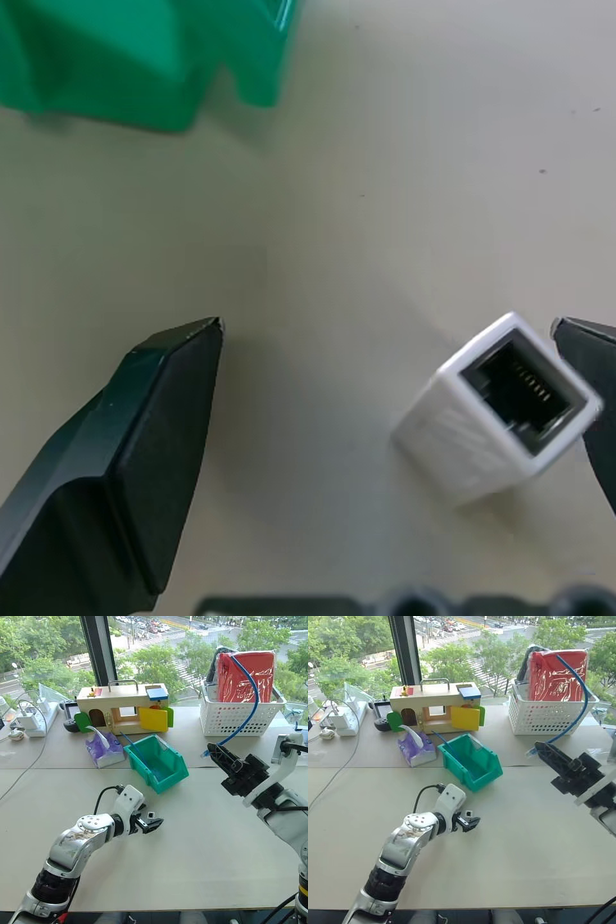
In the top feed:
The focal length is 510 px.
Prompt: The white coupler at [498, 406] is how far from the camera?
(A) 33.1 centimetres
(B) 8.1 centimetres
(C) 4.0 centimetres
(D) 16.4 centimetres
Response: B

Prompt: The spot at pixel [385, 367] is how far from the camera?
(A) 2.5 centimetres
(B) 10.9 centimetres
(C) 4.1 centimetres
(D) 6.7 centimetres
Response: B

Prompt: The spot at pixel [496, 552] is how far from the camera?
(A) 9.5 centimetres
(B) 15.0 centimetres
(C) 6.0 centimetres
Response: A

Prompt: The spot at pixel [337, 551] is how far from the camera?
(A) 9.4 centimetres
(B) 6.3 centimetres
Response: A

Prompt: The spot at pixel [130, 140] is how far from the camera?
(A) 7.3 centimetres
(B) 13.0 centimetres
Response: B

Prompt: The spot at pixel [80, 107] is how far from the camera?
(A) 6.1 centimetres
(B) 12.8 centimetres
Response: B

